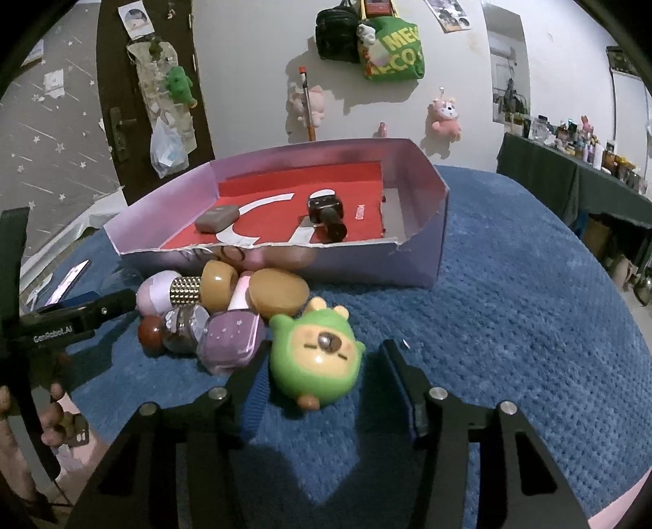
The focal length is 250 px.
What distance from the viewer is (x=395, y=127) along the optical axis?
118.0cm

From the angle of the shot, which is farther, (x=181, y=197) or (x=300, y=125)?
(x=300, y=125)

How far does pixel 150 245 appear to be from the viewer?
0.256 meters

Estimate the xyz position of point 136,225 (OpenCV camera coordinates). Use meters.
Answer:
(-0.231, -0.069, 0.233)

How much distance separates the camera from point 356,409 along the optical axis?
4.12 inches

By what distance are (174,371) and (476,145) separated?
1669 millimetres

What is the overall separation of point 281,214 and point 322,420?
238mm

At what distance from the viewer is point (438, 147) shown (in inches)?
47.38

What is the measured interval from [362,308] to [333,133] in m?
1.403

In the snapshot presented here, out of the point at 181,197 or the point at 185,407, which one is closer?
the point at 185,407

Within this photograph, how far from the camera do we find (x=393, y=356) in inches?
3.90

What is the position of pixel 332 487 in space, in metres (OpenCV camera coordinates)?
(0.002, 0.084, 0.077)

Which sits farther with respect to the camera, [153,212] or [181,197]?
[181,197]

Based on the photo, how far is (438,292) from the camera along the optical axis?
15.6 centimetres

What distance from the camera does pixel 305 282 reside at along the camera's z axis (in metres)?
0.175

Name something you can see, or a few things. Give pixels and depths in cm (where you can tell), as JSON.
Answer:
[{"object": "green bear toy", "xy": [316, 360], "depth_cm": 9.4}, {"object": "purple-walled box", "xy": [424, 212]}]

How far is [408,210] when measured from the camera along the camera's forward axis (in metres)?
0.254

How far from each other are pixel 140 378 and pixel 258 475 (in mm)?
106
